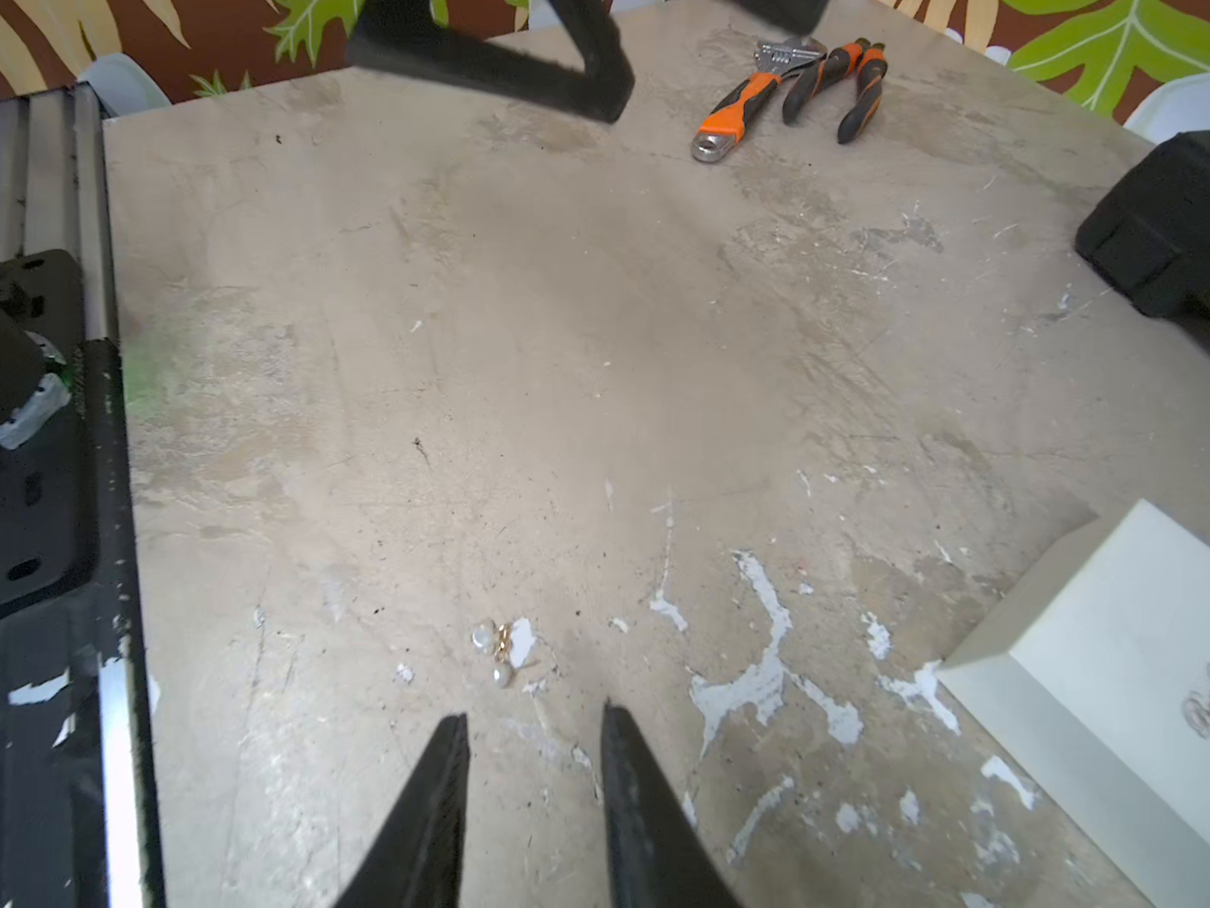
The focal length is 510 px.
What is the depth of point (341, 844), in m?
0.16
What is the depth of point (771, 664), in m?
0.19
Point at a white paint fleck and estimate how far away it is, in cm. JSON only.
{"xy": [768, 802], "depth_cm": 16.8}
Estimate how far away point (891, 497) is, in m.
0.23
